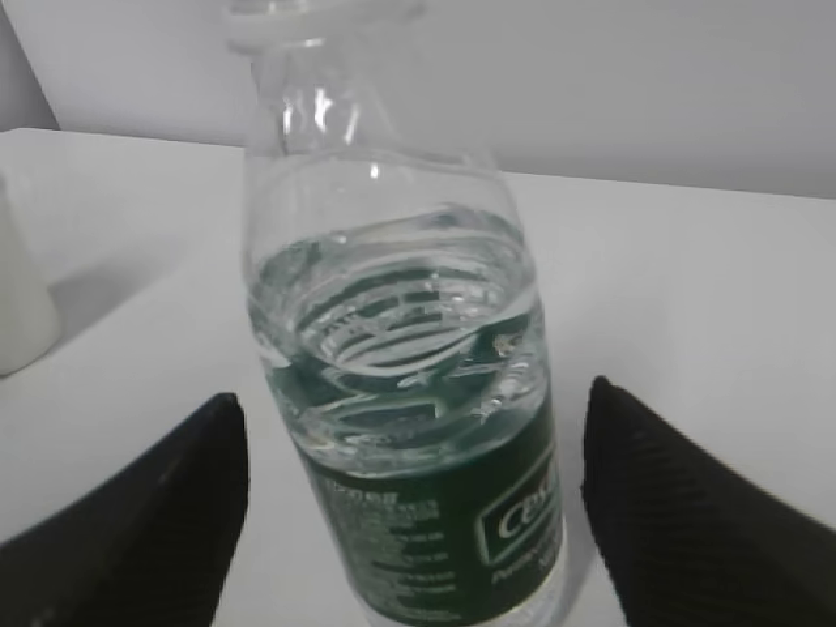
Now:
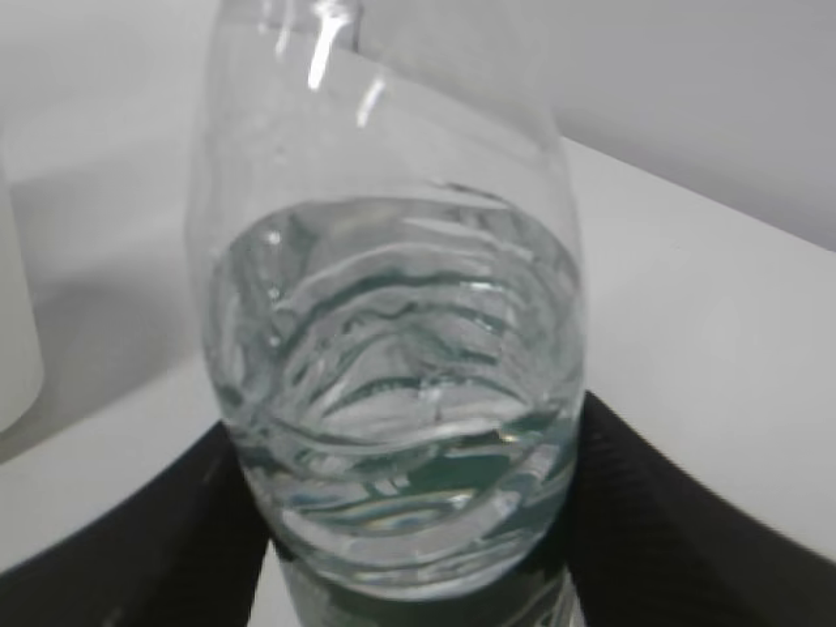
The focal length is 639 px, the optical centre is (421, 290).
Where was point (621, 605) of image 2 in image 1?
on the gripper
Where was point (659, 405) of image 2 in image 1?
[605, 347]
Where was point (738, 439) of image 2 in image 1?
[676, 353]
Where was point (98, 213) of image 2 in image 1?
[94, 345]
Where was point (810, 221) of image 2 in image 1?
[698, 168]
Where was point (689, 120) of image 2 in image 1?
[571, 119]
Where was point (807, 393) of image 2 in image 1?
[726, 301]
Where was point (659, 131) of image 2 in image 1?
[551, 135]
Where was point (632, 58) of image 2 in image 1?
[508, 83]
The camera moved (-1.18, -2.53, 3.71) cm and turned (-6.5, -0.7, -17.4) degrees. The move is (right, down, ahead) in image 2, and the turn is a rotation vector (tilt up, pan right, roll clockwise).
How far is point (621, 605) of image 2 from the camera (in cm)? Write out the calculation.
Same point in image 1: it moves with the camera, so can't triangulate
Estimated depth ≈ 8.3 cm
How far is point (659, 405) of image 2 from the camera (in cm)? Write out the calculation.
Same point in image 1: (605, 347)
Lens distortion: small
Without the rotation = (605, 347) rotated by (6.5, 0.7, 17.4) degrees = (597, 329)
Shift in y = 329 - 405 = -76 px
Pixels from centre = 329 - 290 = 39 px
Depth = (focal length × move down - pixels from centre × move ahead) / shift = (639 × (-2.53) - 39 × 3.71) / (-76) = (-1616.67 - 144.69) / (-76) = -1761.36 / (-76) = 23.2 cm
